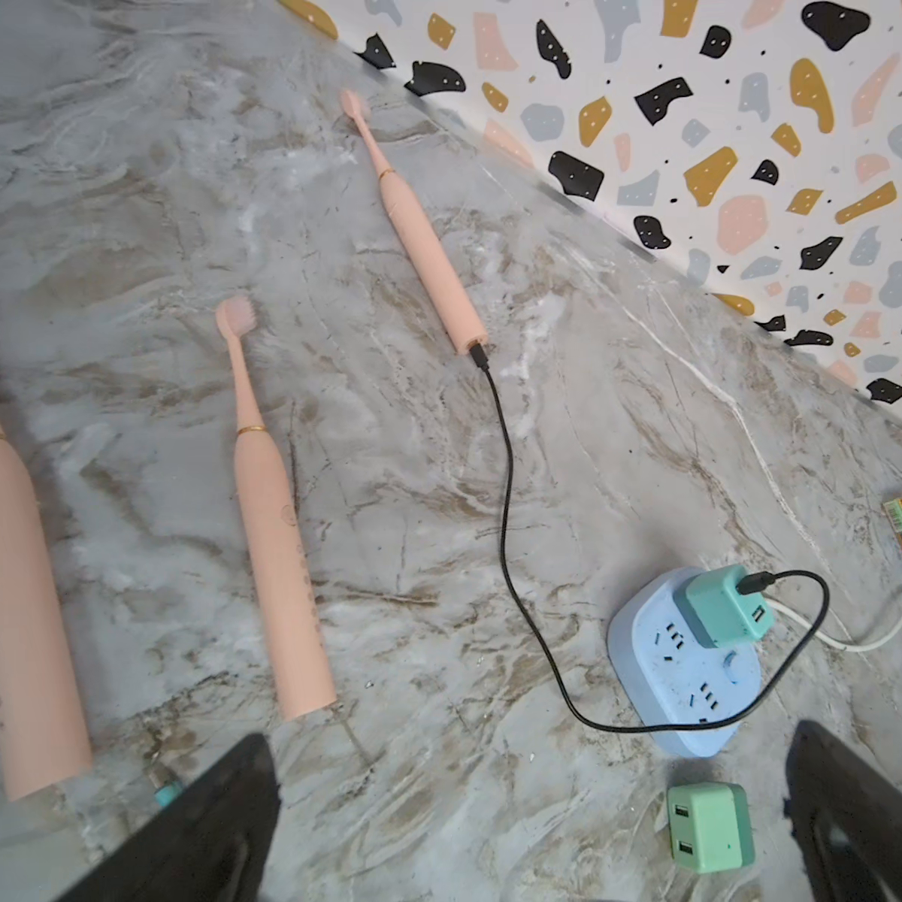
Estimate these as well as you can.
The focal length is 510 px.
* **end-effector offset to the plugged toothbrush:** left: 6.4 cm, up: 5.2 cm and forward: 31.9 cm
* **sideways alignment to the green adapter near (709, 824):** right: 11.1 cm
* **forward reach from fingertips to the green adapter near (709, 824):** 11.7 cm
* **sideways alignment to the teal adapter near (719, 605):** right: 12.1 cm
* **the teal adapter near (719, 605) axial distance ahead of gripper:** 18.0 cm
